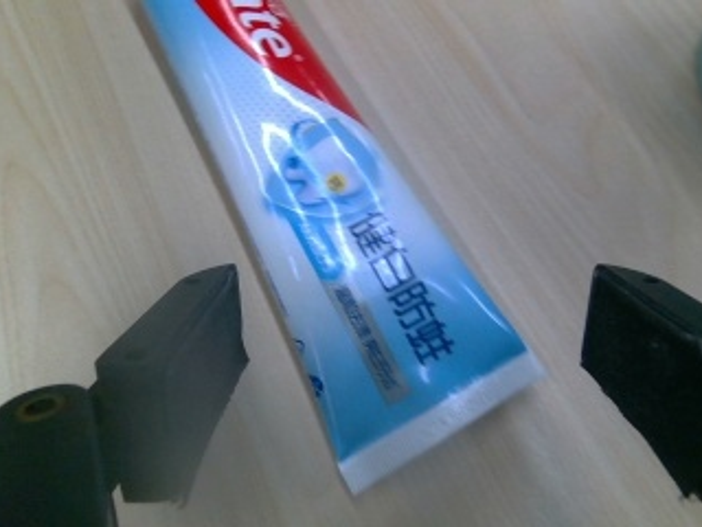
Work out whether the spot at [700, 343] or the spot at [485, 326] is the more distant one. -> The spot at [485, 326].
State how much farther from the camera the spot at [604, 64] is than the spot at [34, 304]. -> ~1.0in.
distance camera the spot at [692, 91] -> ~6.4in.
Compared with the spot at [378, 271], is the spot at [31, 104] closer to the camera? Reply YES or NO. -> NO.
